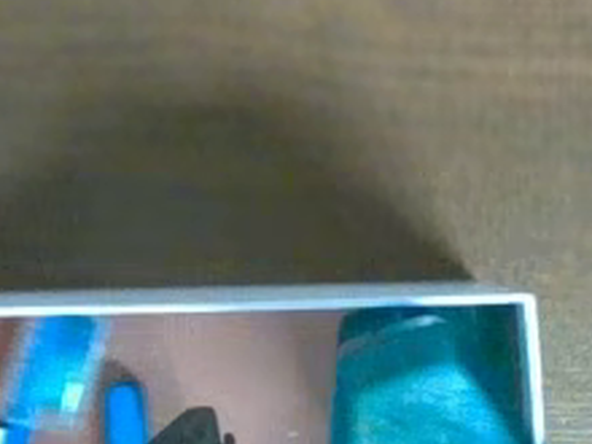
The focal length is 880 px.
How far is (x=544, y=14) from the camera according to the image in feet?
0.924

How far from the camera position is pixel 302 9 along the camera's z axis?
11.34 inches

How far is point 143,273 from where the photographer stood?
289mm

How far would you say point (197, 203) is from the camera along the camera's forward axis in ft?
0.946

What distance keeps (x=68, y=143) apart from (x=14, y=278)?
0.149 feet

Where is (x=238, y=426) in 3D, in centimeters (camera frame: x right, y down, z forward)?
(-1.7, 6.3, 28.4)

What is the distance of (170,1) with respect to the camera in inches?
11.49

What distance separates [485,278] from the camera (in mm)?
280

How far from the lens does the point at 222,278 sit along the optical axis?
28.7cm

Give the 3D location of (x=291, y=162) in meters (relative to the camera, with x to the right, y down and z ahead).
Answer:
(0.000, -0.020, 0.286)

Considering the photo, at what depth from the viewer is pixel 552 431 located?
0.909ft

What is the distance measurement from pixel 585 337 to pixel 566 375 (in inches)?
0.53

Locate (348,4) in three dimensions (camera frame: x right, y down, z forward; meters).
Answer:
(0.018, -0.073, 0.287)

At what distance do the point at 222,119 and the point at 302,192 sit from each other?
36 mm

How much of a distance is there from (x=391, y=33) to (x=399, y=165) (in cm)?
4.4

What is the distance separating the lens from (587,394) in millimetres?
276

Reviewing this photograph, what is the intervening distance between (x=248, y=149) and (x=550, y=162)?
99mm
